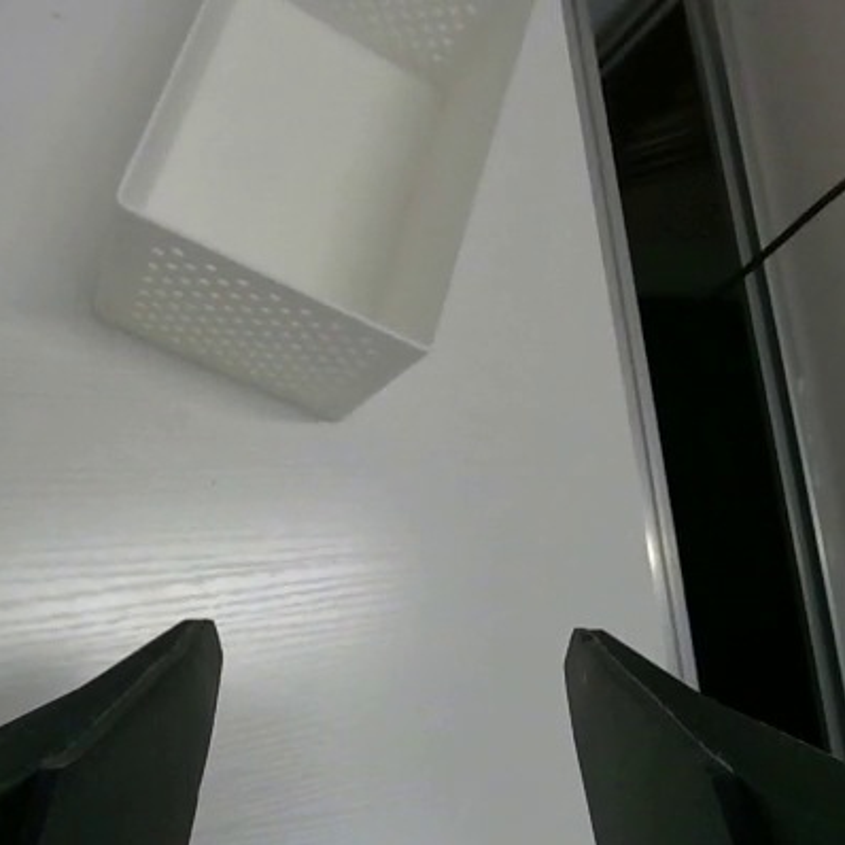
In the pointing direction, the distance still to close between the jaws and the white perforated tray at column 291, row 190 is 0.302 m.
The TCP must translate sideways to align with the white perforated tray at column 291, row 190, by 0.047 m left.
